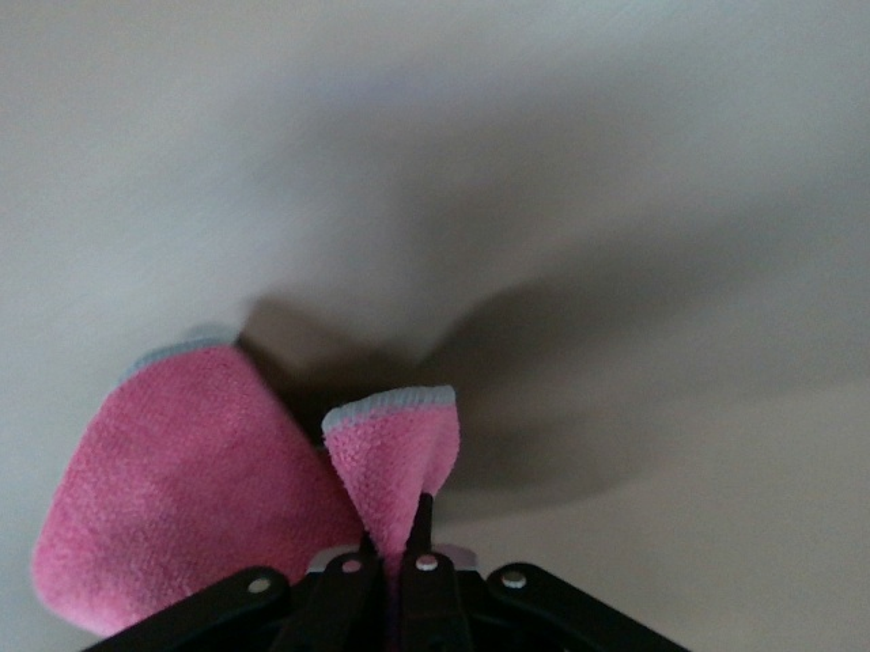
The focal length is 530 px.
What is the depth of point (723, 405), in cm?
15.7
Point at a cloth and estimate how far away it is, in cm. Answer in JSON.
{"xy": [195, 482], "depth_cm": 15.3}
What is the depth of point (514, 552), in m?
0.201
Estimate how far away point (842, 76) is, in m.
0.116
